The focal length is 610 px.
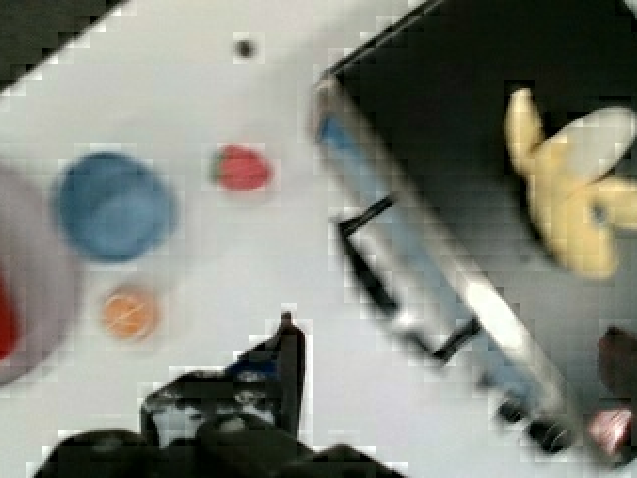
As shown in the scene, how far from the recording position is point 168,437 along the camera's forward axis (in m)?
0.10

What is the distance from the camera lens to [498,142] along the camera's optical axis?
464 millimetres

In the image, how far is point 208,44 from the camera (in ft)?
1.96

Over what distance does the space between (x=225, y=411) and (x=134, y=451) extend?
0.02 meters

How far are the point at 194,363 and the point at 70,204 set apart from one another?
190 mm

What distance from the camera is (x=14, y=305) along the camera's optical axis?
588mm

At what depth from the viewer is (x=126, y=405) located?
1.957ft

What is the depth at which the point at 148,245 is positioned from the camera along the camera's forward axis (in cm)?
58.7

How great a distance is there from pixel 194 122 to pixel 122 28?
0.11 m

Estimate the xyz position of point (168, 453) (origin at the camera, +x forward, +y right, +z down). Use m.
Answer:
(0.103, -0.025, 0.035)

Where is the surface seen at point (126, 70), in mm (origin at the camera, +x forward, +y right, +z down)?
(597, -185, -163)

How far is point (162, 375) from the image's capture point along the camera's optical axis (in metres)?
0.59

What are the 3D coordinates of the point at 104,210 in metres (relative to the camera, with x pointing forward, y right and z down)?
(0.587, -0.203, -0.027)

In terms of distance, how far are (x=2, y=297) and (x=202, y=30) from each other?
0.32 m

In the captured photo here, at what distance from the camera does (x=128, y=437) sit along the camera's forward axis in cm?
9.8

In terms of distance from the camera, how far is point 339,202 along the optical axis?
0.60m

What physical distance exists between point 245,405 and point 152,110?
53.2 centimetres
